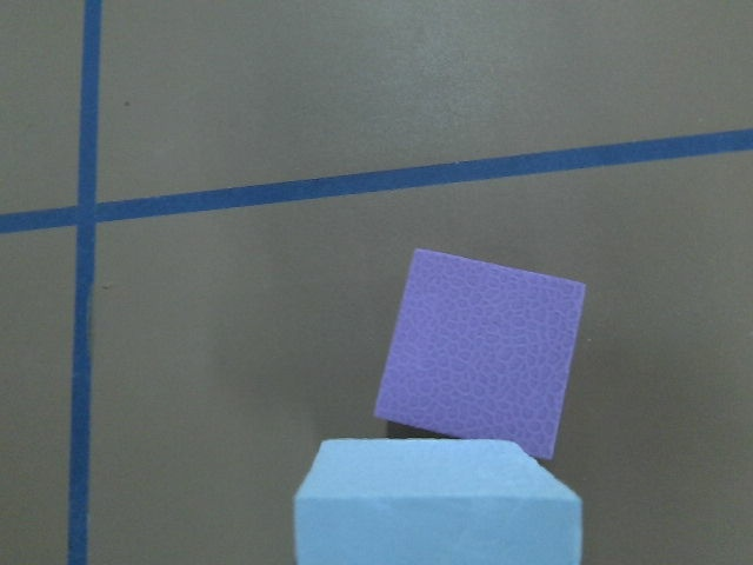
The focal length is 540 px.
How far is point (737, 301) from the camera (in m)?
0.240
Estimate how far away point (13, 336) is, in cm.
26.9
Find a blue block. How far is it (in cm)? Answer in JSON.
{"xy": [437, 505], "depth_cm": 10.8}
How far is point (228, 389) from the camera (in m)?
0.255
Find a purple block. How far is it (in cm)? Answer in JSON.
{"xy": [482, 350], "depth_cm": 18.6}
